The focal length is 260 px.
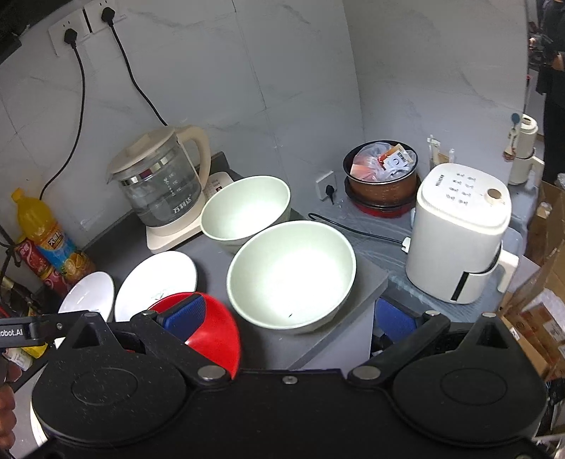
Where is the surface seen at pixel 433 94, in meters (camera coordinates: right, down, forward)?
(0.438, -0.400, 0.606)

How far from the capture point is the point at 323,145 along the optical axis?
0.859 meters

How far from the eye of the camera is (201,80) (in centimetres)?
53.0

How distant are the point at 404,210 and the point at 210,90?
622mm

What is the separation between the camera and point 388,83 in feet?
2.330

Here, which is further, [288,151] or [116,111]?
[288,151]

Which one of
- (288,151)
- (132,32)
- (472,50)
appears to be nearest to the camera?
(132,32)

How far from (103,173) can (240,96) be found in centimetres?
38.5

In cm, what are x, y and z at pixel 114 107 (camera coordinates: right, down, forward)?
(-36.6, -26.4, 43.9)

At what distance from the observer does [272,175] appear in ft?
2.606

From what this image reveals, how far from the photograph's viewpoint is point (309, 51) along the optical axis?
25.55 inches

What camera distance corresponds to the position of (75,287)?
1.449ft

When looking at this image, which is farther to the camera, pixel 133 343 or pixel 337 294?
pixel 337 294

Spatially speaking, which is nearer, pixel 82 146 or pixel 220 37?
pixel 82 146

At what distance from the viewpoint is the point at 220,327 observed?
291 millimetres

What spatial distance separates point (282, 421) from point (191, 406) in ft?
0.063

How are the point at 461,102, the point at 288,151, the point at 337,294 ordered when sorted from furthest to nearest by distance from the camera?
the point at 288,151 > the point at 461,102 > the point at 337,294

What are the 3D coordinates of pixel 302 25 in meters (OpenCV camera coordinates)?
(0.053, -0.589, 0.589)

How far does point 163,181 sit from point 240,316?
0.262 meters

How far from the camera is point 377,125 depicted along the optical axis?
2.846ft

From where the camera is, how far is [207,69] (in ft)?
1.713

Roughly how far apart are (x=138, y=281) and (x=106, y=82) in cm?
42.1

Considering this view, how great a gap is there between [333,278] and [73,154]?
1.901ft
